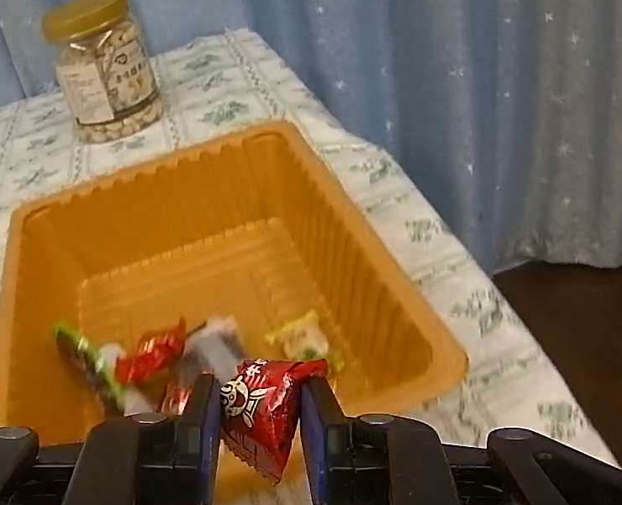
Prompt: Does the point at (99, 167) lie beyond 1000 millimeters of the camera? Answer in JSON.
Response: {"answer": false}

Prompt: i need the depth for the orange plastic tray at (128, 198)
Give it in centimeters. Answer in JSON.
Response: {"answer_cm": 43.5}

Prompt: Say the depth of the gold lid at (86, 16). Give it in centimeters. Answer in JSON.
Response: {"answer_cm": 55.9}

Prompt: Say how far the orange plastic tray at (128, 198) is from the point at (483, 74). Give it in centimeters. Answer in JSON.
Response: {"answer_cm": 80.0}

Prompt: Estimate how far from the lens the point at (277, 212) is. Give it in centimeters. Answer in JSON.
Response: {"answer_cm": 46.2}

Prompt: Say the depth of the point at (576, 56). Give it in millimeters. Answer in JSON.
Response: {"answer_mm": 1135}

